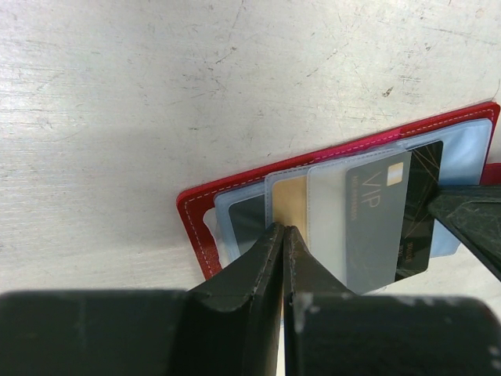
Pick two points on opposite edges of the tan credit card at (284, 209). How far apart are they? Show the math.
Real span ~ 1.5 cm
Endpoints: (272, 210), (306, 209)
Apparent span = sqrt((306 - 272)**2 + (210 - 209)**2) = 34 px
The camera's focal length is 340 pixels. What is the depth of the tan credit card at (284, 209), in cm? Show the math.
Distance from the camera = focal length * real span / apparent span = 340 * 1.5 / 34 = 15.0 cm
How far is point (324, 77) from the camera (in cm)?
12.6
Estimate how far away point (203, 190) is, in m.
0.132
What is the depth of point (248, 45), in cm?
10.9
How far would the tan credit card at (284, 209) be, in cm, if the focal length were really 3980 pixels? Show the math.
Distance from the camera = focal length * real span / apparent span = 3980 * 1.5 / 34 = 175.6 cm
